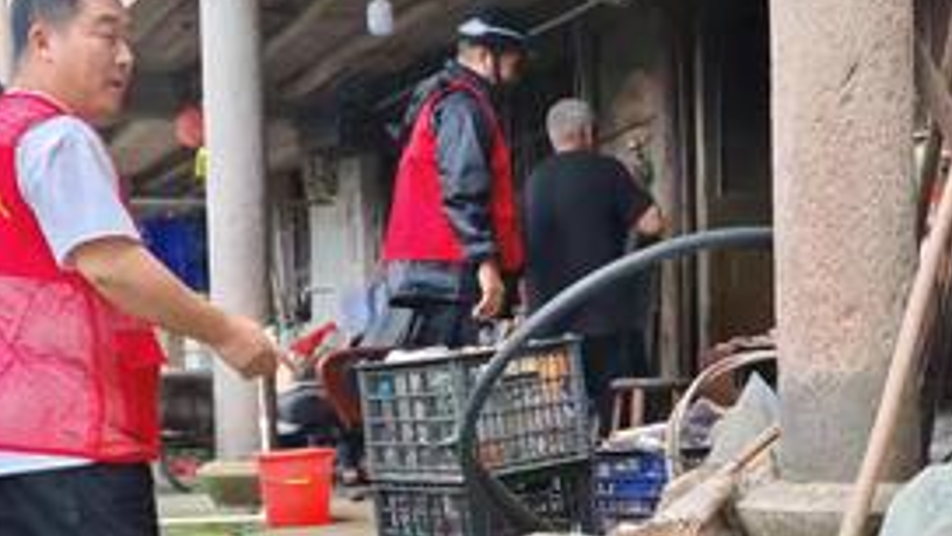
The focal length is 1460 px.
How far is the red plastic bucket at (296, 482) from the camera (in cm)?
591.0
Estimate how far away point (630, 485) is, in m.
4.172
